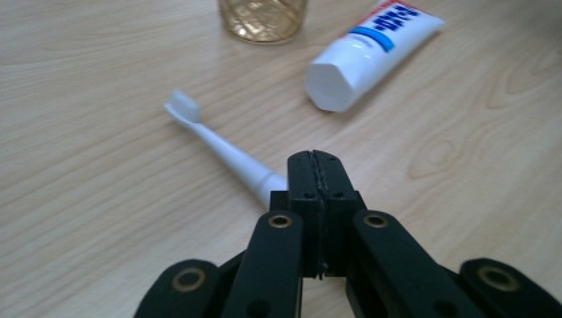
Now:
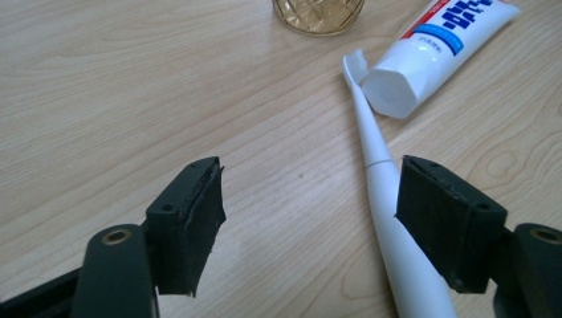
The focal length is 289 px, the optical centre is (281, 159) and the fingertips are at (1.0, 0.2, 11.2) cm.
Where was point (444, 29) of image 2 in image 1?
[376, 31]
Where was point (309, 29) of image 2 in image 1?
[255, 38]
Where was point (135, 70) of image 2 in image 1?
[77, 77]
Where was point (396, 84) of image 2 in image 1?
[333, 76]
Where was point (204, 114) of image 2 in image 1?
[147, 116]
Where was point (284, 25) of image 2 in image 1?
[231, 36]
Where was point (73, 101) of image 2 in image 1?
[4, 106]
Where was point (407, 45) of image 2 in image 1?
[342, 43]
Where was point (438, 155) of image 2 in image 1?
[380, 146]
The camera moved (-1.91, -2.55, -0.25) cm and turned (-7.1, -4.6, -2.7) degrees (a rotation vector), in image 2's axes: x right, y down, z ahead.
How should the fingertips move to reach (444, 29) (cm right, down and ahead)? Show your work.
In image 1: (376, 31)
Lens distortion: small
With the camera's turn undone = (376, 31) rotated by (7.1, 4.6, 2.7) degrees = (417, -14)
Disparity in y = -14 - 29 = -43 px
Pixels from centre = -14 - 159 = -173 px
Depth = (focal length * move down - pixels from centre * move ahead) / disparity = (289 * (-2.55) - (-173) * (-0.25)) / (-43) = (-736.95 - 43.25) / (-43) = -780.2 / (-43) = 18.1 cm
Right of the camera ~ 10.4 cm
Down from the camera ~ -8.2 cm
From the fingertips = (right, down, depth) - fingertips = (10.4, -8.2, 18.1) - (1.0, 0.2, 11.2) = (9.4, -8.4, 6.9) cm
Is that point where the fingertips would close? no
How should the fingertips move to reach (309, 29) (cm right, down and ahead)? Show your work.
In image 1: (255, 38)
Lens distortion: small
With the camera's turn undone = (255, 38) rotated by (7.1, 4.6, 2.7) degrees = (284, -7)
Disparity in y = -7 - 29 = -36 px
Pixels from centre = -7 - 159 = -166 px
Depth = (focal length * move down - pixels from centre * move ahead) / disparity = (289 * (-2.55) - (-166) * (-0.25)) / (-36) = (-736.95 - 41.5) / (-36) = -778.45 / (-36) = 21.6 cm
Right of the camera = (x - centre x) * depth / focal length = (309 - 281) * 21.6 / 289 = 2.1 cm
Down from the camera = (y - centre y) * depth / focal length = (29 - 159) * 21.6 / 289 = -9.7 cm
From the fingertips = (right, down, depth) - fingertips = (2.1, -9.7, 21.6) - (1.0, 0.2, 11.2) = (1.1, -9.9, 10.4) cm
Is that point where the fingertips would close? no
